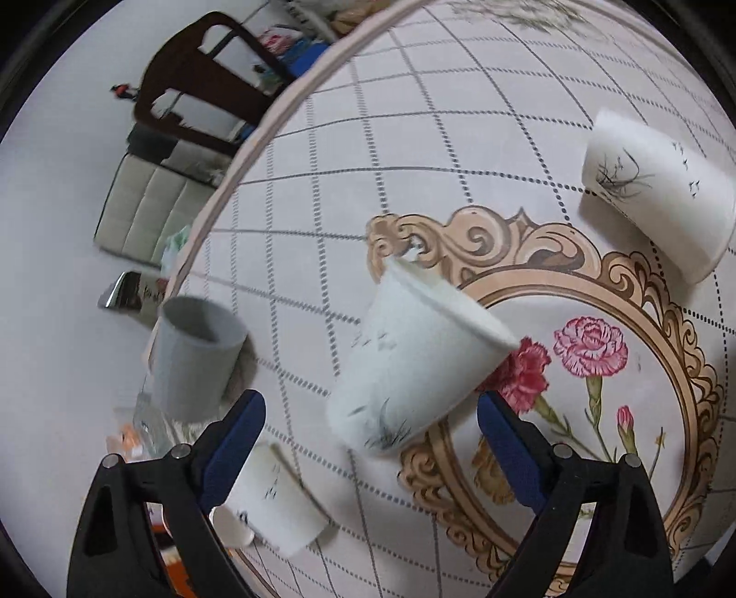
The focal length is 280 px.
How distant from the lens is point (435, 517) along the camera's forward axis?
159 millimetres

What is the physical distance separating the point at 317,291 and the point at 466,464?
0.543 ft

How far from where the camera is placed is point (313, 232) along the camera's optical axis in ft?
0.740

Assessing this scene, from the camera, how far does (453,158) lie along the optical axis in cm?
17.4

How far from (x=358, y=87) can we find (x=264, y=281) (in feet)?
0.722

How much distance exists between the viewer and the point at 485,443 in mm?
151

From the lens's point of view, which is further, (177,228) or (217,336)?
(177,228)

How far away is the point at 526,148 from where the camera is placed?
149mm

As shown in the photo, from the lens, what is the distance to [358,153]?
21.2 centimetres

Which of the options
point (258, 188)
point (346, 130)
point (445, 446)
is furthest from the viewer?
point (258, 188)

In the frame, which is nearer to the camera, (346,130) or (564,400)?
(564,400)

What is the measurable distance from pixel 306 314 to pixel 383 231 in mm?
89

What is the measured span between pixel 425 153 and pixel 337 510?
29.3 centimetres

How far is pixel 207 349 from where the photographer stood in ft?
0.674

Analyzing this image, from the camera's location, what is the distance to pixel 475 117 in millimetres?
166

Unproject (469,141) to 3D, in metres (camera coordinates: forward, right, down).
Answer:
(0.168, 0.072, -0.122)

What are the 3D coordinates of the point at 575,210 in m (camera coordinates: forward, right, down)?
(0.133, 0.128, -0.063)

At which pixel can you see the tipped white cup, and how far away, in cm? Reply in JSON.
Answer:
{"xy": [413, 364], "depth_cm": 11.6}
